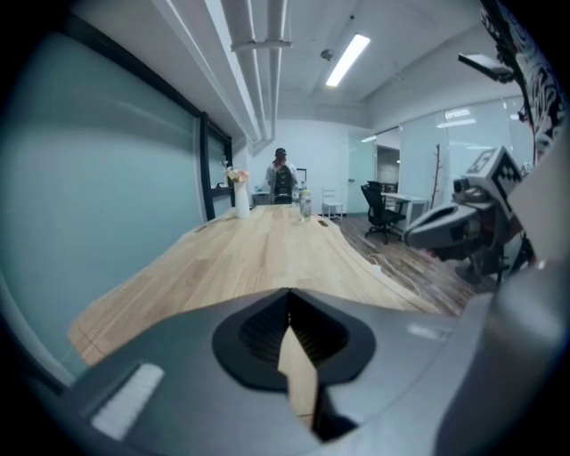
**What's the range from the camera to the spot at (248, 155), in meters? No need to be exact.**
Maybe 2.33 m.

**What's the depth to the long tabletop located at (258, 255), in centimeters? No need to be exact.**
42 cm from the camera.

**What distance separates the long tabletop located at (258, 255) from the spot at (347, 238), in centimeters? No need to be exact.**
roughly 227 cm

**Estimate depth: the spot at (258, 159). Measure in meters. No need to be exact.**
3.03 m, roughly.

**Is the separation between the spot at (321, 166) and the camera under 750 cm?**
yes

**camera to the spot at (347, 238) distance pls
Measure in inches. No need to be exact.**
The camera is 92 in from the spot at (347, 238).

